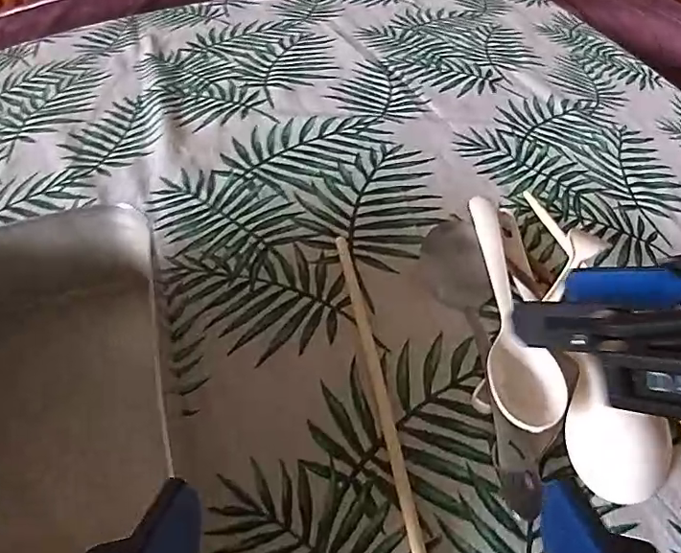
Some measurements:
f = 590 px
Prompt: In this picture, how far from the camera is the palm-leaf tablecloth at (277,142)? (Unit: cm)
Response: It's 39.5cm away.

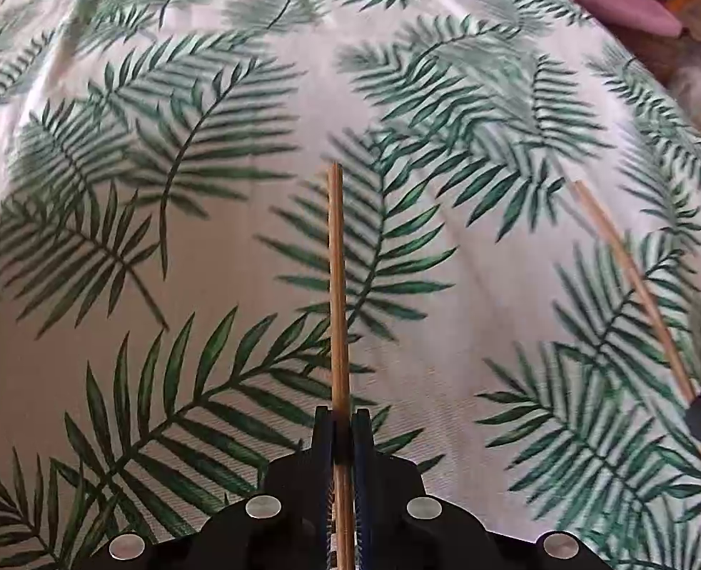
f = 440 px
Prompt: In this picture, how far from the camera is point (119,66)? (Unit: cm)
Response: It's 23.1cm away.

